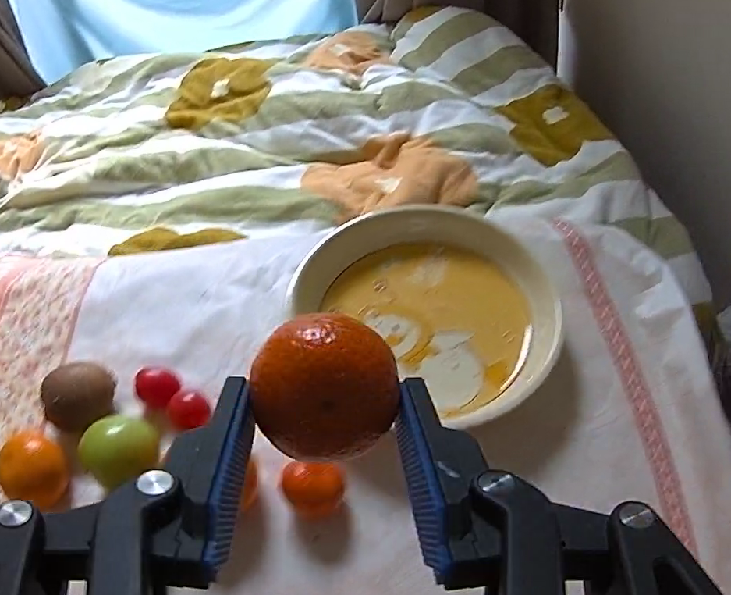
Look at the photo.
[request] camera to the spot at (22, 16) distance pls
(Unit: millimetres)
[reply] Roughly 1112 millimetres.
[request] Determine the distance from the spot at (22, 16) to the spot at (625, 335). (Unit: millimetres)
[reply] I'd say 1861 millimetres.
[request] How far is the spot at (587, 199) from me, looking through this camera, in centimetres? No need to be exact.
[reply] Somewhere near 65 centimetres.
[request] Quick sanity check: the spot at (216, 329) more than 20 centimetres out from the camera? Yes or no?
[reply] Yes.
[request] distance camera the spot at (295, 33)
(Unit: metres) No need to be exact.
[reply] Around 1.36 metres.
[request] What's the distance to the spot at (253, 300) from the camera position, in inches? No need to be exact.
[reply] Estimated at 15 inches.
